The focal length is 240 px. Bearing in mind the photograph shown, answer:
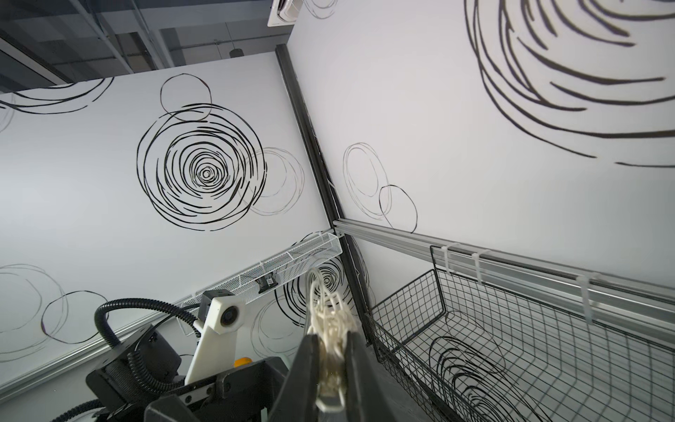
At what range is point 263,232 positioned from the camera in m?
0.722

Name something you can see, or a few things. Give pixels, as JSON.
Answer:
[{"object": "string lights", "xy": [334, 321]}]

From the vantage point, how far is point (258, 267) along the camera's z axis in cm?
70.1

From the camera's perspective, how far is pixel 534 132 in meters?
0.252

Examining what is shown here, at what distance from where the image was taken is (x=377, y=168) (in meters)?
0.529

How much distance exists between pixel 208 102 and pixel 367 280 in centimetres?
71.3

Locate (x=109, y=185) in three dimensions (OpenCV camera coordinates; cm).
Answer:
(-53.4, -5.6, 57.0)

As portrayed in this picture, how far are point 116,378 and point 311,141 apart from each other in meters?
0.642

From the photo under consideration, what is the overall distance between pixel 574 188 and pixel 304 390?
0.316 m

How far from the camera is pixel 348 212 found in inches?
29.80

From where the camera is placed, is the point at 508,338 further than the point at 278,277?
No

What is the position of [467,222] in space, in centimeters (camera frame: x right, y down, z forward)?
(21.4, 1.7, 36.8)

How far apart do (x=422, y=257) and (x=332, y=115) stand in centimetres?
39.0

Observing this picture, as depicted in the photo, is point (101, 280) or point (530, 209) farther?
point (101, 280)

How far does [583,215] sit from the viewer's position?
0.789 ft

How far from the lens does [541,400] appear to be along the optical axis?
0.370 meters

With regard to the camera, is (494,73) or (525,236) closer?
(494,73)

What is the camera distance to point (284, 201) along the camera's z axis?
2.434 feet
